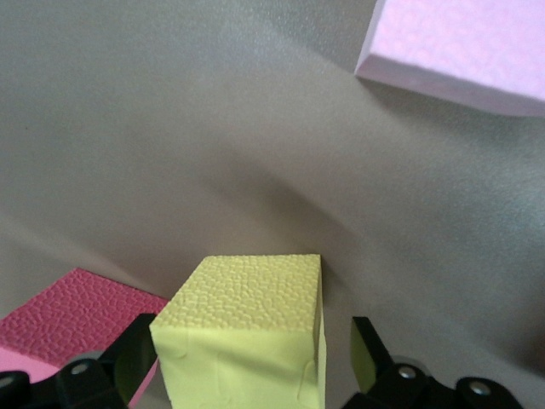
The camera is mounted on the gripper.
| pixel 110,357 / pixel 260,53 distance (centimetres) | 13 |
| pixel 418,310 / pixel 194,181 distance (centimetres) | 13 |
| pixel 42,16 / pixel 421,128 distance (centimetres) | 17 |
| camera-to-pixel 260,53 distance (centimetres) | 14 |
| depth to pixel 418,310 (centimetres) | 17 |
